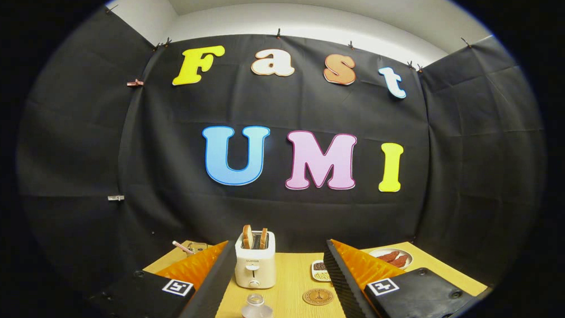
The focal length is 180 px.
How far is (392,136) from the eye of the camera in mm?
910

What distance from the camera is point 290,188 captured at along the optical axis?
0.815 m

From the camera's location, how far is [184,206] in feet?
2.476

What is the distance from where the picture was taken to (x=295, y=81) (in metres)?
0.899

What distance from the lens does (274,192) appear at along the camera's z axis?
2.653ft

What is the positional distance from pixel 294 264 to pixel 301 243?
202 mm

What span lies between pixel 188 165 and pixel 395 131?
1124 mm

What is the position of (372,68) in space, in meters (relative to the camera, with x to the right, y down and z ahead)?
(0.596, -0.707, 0.980)

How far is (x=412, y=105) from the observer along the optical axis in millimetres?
968

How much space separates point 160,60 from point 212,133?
0.783 metres

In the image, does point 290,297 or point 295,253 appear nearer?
point 290,297

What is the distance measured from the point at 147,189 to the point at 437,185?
5.499 ft

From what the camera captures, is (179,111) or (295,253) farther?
(179,111)

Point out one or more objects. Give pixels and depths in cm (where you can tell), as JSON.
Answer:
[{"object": "round brown coaster", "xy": [318, 296], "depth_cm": 37.8}, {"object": "white toaster", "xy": [255, 268], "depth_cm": 40.7}, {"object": "small dish", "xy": [320, 271], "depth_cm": 52.0}, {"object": "small clear plastic bottle", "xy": [257, 317]}]

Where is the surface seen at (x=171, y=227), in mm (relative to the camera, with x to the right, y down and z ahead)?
(-565, 389, 740)

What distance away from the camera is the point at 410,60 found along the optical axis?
1.104 metres

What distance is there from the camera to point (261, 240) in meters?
0.492

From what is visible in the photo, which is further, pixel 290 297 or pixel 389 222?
pixel 389 222
